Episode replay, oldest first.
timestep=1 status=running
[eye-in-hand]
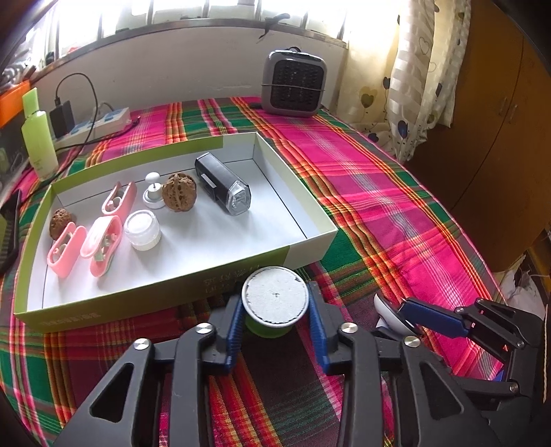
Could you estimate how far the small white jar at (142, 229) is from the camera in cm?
12.9 cm, roughly.
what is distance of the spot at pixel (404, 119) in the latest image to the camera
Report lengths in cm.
About 41.3 cm from the camera.
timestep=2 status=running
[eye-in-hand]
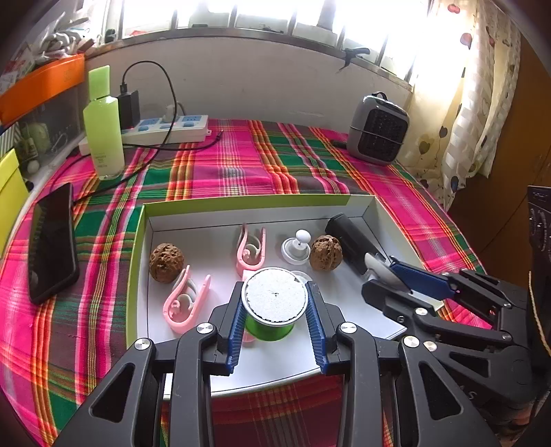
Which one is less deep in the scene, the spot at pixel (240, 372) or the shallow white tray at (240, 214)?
The spot at pixel (240, 372) is closer.
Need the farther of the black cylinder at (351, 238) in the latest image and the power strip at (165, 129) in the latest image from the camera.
The power strip, I'd say.
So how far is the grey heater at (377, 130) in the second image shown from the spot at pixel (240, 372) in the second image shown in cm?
41.1 cm
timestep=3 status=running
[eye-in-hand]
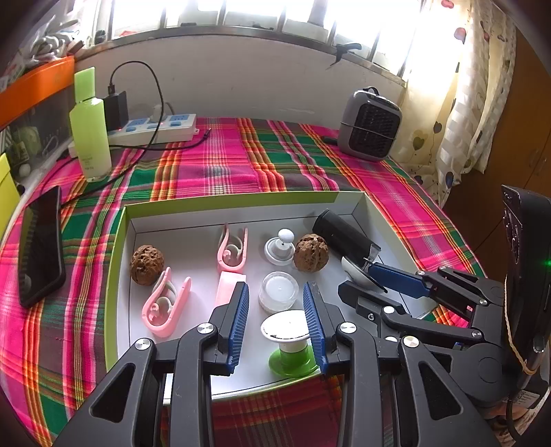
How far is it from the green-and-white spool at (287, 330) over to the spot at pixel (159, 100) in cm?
I'd say 53.4 cm.
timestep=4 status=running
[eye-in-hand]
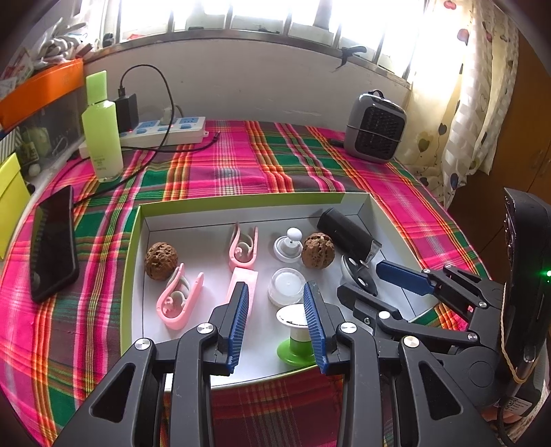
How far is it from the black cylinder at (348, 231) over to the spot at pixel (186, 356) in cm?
My estimate is 16.6 cm.
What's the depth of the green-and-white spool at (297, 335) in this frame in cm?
Maybe 11.4 cm.
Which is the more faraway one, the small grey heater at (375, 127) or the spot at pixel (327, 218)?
The small grey heater at (375, 127) is the more distant one.
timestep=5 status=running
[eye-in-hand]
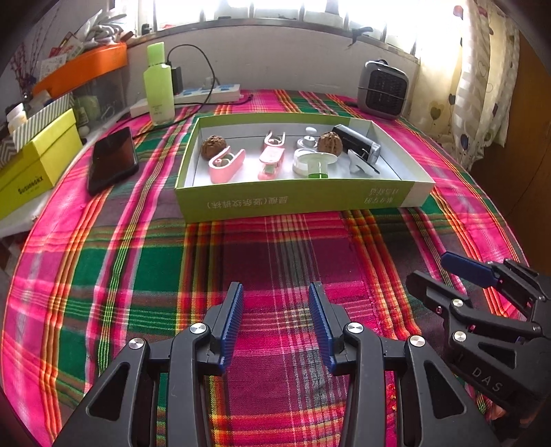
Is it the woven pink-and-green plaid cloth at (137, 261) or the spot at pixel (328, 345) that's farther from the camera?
The woven pink-and-green plaid cloth at (137, 261) is deeper.
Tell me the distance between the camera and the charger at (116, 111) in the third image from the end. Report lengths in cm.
That's 23.3 cm.
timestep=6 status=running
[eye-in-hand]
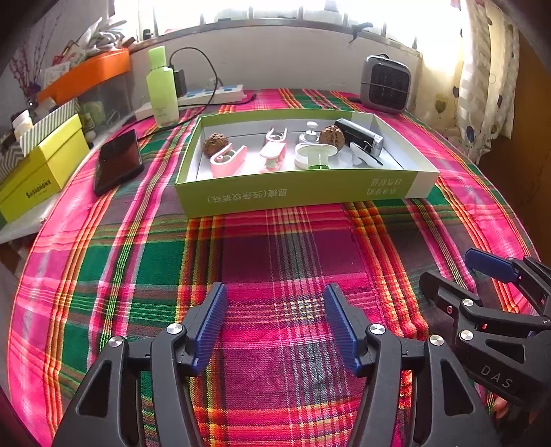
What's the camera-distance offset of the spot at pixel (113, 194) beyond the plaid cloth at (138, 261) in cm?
Just about 5.3 cm.
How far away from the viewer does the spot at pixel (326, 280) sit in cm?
Estimated at 13.0 cm.
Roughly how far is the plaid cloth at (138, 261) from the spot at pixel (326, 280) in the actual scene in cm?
Just about 13.8 cm.
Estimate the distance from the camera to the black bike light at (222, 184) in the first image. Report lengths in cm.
Maybe 15.9 cm.
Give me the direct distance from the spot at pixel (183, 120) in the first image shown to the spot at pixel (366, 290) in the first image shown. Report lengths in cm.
Roughly 36.3 cm in a straight line.
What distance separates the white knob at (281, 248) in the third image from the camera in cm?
The depth is 16.5 cm.
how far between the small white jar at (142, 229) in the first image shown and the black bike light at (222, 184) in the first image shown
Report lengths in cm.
Estimated: 7.1 cm.
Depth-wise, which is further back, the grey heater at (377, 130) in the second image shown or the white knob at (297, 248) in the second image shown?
The grey heater.
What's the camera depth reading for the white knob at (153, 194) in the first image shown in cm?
Maybe 15.2 cm.
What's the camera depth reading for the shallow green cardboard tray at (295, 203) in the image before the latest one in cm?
About 16.2 cm from the camera.
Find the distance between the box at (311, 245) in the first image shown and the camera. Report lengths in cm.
The box at (311, 245) in the first image shown sits about 13.1 cm away.
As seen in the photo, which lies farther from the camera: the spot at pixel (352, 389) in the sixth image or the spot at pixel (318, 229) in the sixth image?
Farther: the spot at pixel (318, 229) in the sixth image
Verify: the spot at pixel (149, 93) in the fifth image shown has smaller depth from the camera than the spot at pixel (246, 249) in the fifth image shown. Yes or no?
No.
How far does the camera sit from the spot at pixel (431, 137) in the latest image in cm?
The depth is 31.8 cm.
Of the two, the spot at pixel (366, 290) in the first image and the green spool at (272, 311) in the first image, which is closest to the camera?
Looks like the green spool at (272, 311) in the first image.
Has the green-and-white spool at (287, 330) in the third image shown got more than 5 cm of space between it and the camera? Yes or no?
Yes.
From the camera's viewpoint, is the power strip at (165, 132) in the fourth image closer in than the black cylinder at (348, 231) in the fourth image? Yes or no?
No.
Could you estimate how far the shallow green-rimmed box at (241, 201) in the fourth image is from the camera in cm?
18.7 cm.
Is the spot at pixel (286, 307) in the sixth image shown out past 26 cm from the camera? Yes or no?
No.
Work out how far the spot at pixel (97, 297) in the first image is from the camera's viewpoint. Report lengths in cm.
It's 7.7 cm away.
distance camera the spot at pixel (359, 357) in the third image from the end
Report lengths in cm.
Roughly 6.0 cm from the viewpoint.
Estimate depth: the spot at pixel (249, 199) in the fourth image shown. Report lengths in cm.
Approximately 18.8 cm.
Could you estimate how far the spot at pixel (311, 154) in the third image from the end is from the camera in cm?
About 34.9 cm from the camera.
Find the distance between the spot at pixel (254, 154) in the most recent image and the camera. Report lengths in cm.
Somewhere near 22.2 cm.
